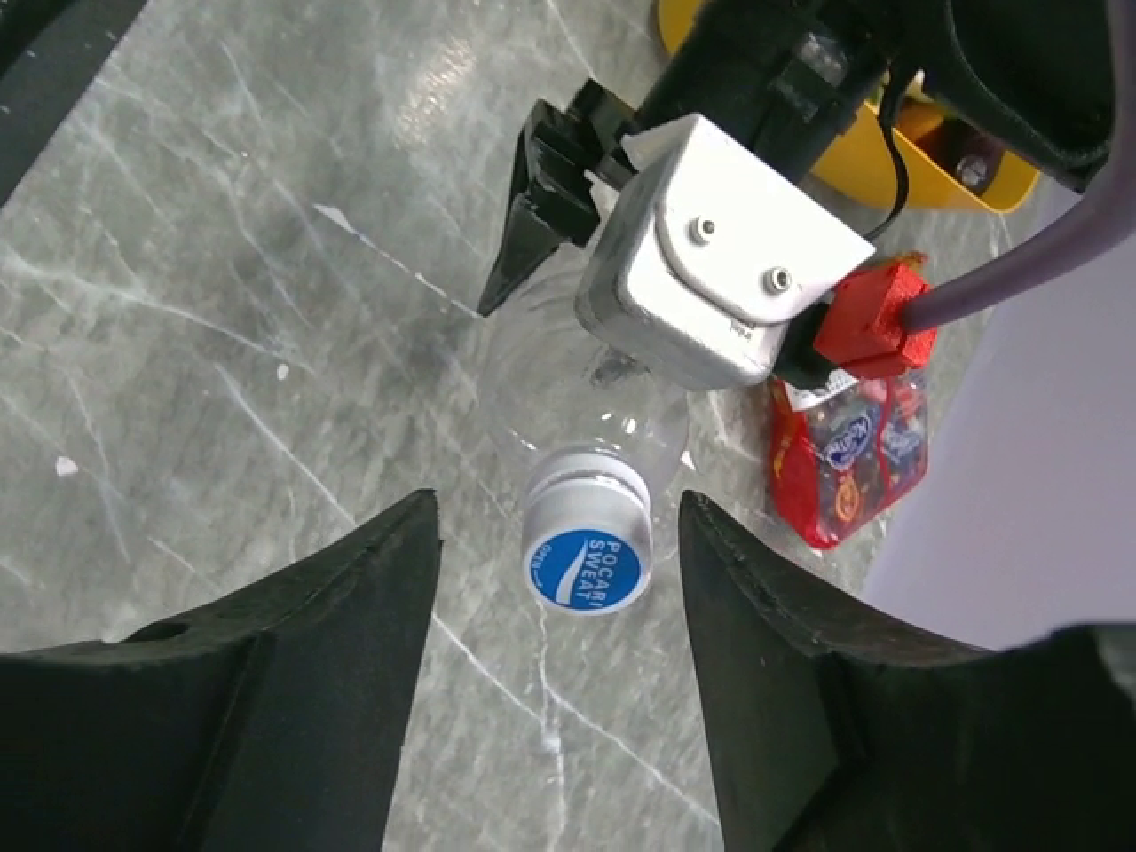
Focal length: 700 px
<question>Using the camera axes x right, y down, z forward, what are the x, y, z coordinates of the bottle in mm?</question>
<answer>(2, 2, 182)</answer>
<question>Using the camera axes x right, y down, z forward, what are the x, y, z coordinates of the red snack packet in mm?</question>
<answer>(206, 23, 543)</answer>
